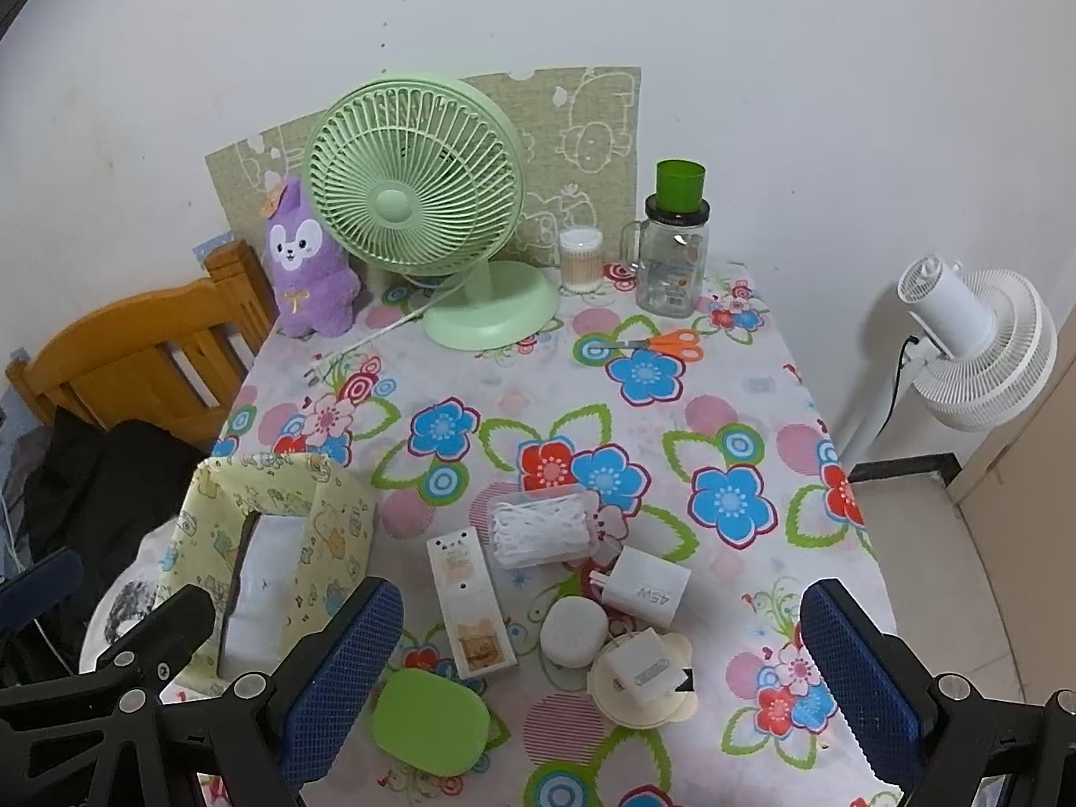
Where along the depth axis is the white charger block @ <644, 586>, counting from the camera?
34.6 centimetres

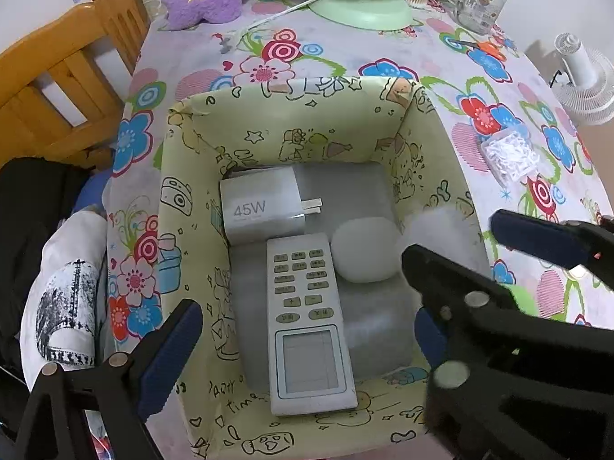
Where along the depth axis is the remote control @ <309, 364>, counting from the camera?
13.3 centimetres

